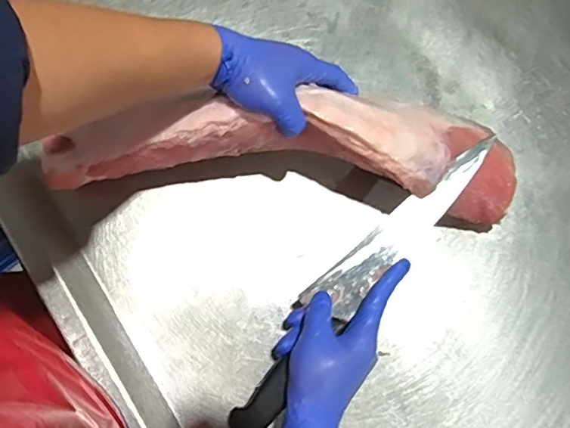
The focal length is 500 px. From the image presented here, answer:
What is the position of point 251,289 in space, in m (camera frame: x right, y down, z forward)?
(-0.035, 0.080, 0.530)

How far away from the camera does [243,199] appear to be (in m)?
0.55

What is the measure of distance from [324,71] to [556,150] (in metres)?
0.28

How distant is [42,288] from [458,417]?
0.43m

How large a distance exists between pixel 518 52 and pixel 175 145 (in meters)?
0.41

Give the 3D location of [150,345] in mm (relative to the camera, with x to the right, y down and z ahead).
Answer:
(-136, 133, 509)

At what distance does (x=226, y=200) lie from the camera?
550mm

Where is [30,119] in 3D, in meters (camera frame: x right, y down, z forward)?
(-0.161, -0.060, 0.318)

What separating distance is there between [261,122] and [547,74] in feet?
1.16

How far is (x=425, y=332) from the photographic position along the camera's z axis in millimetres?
522

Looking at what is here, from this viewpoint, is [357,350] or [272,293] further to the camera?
[272,293]

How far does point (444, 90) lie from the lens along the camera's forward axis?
57.0cm

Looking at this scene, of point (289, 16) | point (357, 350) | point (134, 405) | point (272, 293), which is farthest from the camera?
point (289, 16)

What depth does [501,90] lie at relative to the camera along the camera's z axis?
57.1 cm

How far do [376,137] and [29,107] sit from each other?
278 millimetres

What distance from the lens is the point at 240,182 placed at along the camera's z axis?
1.809 ft

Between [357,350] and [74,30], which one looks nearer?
[74,30]

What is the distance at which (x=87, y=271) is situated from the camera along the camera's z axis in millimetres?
519

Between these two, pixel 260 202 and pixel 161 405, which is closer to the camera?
pixel 161 405

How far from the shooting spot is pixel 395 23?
58.5cm

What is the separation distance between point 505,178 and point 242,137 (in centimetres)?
26.9

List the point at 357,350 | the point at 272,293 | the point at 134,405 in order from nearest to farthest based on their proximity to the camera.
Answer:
the point at 357,350 < the point at 134,405 < the point at 272,293

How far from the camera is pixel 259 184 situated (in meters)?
0.55
